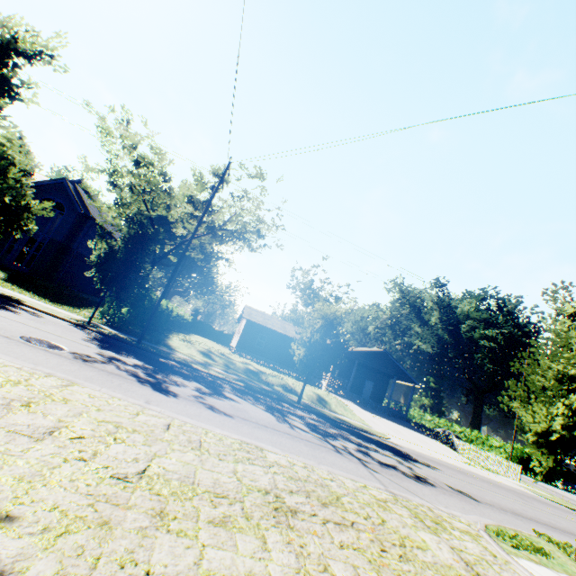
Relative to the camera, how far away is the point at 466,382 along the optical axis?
77250 mm

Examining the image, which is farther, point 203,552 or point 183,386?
point 183,386

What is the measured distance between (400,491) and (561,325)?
721cm

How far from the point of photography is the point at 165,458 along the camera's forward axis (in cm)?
421

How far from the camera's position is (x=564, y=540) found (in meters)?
9.38

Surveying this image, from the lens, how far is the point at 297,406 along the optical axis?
15766mm

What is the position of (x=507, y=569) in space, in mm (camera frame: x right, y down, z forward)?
(3858, 4951, 5070)

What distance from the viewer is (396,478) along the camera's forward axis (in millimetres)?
8617

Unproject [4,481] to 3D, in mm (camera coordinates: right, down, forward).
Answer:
(-2528, 1732, 2572)

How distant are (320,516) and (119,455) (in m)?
3.05

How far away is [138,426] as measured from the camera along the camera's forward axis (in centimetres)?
492

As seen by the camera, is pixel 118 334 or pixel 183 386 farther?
pixel 118 334

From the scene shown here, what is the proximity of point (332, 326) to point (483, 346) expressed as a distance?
2600 inches

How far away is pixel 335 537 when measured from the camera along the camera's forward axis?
3951mm

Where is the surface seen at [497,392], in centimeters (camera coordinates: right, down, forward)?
(4927, 2469, 6781)

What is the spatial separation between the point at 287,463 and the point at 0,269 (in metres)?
27.6

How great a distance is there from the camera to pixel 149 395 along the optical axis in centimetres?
707

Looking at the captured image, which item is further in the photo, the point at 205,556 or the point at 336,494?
the point at 336,494

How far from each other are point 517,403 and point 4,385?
12404 mm

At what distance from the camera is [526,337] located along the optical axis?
6306 cm

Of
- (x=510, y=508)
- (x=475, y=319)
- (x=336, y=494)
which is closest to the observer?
(x=336, y=494)

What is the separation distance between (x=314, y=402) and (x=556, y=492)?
90.2ft

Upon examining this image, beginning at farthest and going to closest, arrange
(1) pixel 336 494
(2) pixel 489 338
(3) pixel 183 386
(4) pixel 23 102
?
(2) pixel 489 338 → (3) pixel 183 386 → (4) pixel 23 102 → (1) pixel 336 494
